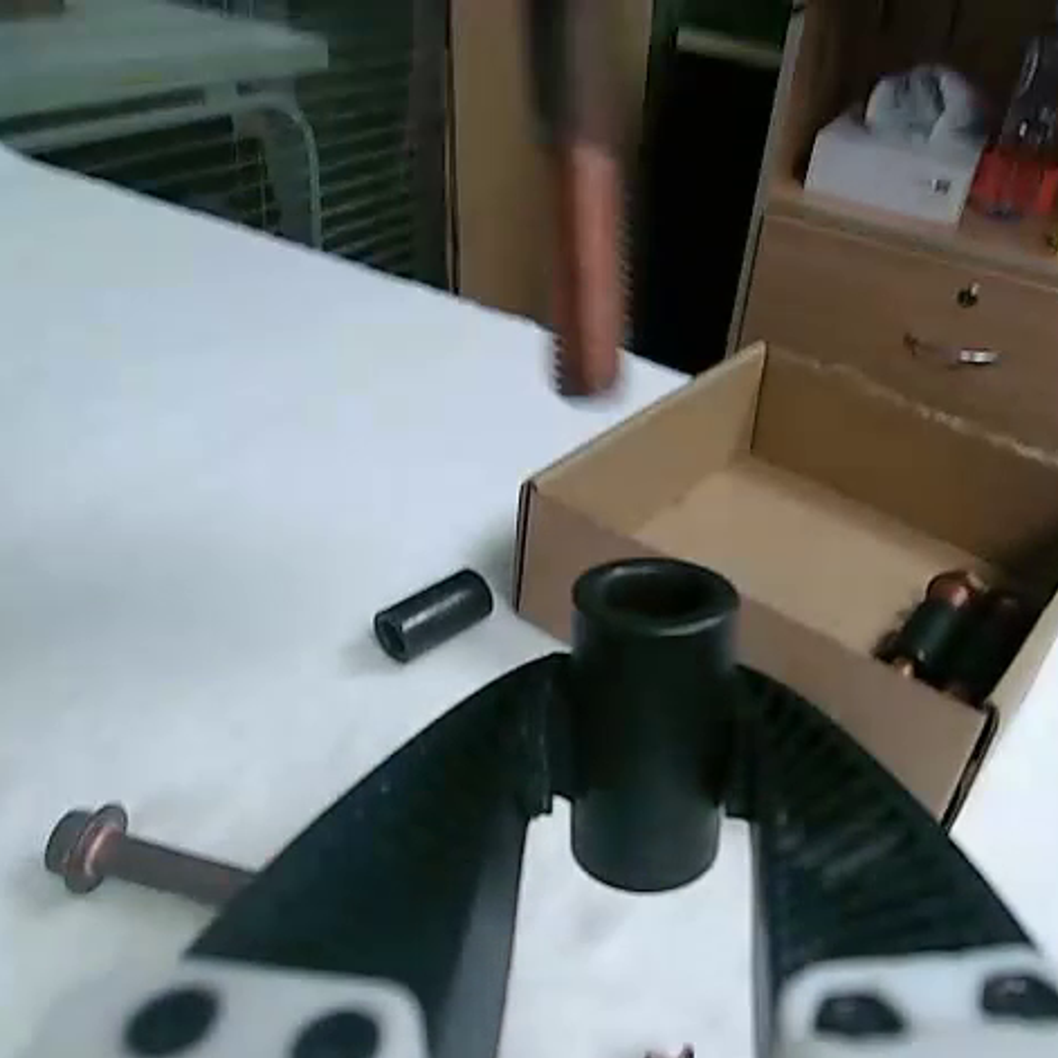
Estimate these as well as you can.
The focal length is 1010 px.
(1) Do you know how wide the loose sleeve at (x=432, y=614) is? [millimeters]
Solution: ~17 millimeters
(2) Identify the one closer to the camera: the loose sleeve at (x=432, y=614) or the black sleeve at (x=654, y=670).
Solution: The black sleeve
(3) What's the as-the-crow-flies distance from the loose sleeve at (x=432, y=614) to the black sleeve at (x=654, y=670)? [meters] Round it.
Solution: ~0.20 meters
